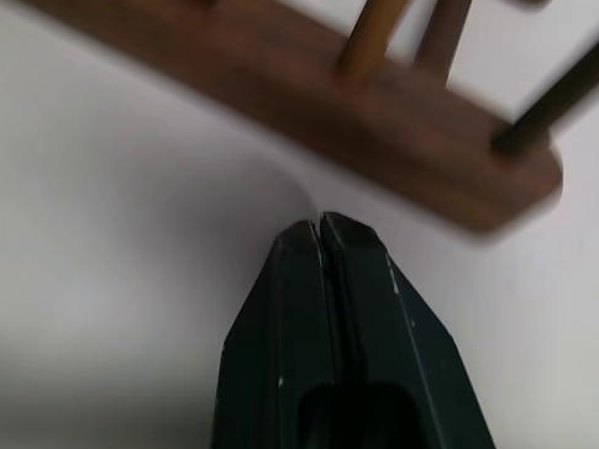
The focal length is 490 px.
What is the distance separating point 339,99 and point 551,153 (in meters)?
0.048

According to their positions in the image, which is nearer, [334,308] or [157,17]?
[334,308]

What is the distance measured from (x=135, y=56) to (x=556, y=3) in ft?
0.477

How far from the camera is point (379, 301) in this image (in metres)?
0.068

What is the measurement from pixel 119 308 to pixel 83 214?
0.063 ft

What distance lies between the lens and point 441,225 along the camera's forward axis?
0.366 ft

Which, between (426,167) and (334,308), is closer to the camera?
(334,308)

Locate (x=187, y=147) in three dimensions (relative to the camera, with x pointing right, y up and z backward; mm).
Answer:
(-24, 16, -100)

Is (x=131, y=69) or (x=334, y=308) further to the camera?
(x=131, y=69)

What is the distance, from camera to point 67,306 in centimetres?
8.5

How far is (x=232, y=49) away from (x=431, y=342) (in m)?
0.069

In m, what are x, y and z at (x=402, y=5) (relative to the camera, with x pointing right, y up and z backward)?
(0.018, 0.038, -0.084)

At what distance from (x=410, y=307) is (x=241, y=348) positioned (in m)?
0.024

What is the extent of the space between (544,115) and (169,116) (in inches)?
2.91

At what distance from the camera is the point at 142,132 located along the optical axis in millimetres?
99

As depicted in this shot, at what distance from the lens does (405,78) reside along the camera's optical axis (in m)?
0.105

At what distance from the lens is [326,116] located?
0.335ft

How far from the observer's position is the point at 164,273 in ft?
0.302

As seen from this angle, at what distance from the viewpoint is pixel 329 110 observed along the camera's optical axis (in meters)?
0.101

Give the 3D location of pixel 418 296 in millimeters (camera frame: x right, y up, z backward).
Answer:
(17, -10, -73)

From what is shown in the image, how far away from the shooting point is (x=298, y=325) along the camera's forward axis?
6.3 cm
